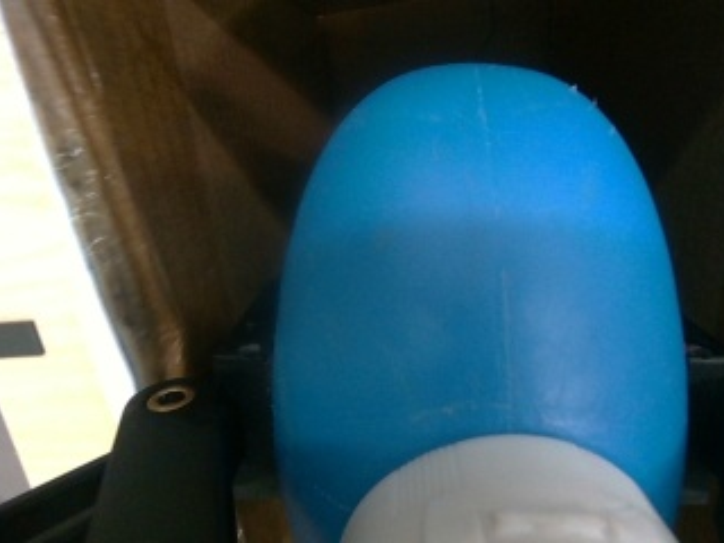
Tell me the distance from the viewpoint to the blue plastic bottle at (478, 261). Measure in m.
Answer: 0.064 m
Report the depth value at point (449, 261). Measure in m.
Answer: 0.065 m
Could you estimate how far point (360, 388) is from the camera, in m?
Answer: 0.066 m
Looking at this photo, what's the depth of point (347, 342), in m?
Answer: 0.068 m
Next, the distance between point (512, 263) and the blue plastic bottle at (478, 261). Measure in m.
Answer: 0.005 m
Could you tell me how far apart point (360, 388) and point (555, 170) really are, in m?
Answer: 0.041 m
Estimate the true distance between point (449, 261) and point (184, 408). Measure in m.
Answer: 0.043 m
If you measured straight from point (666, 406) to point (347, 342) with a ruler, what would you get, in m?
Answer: 0.046 m
